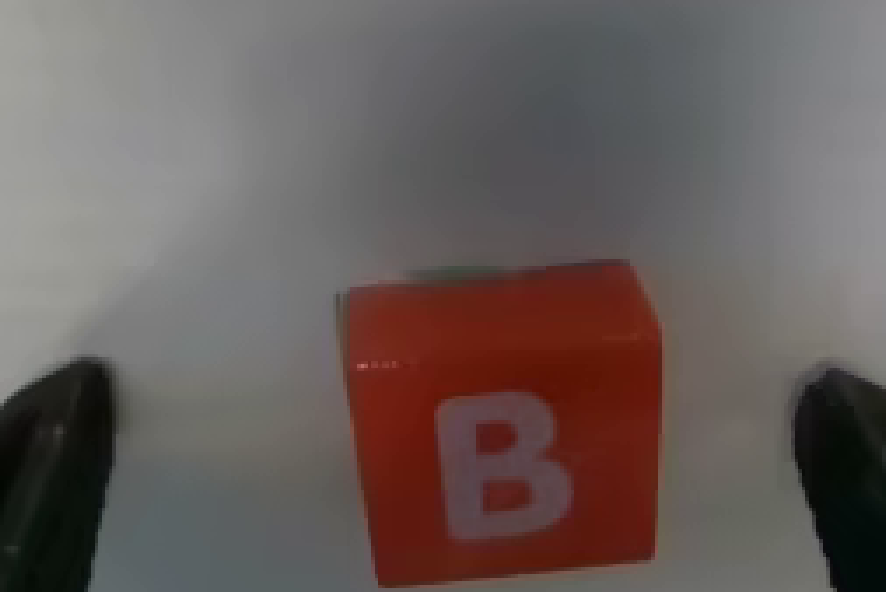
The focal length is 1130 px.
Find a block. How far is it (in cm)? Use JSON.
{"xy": [506, 383], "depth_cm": 10.5}
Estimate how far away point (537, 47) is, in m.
0.104
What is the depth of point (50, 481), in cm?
10.1
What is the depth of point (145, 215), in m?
0.113
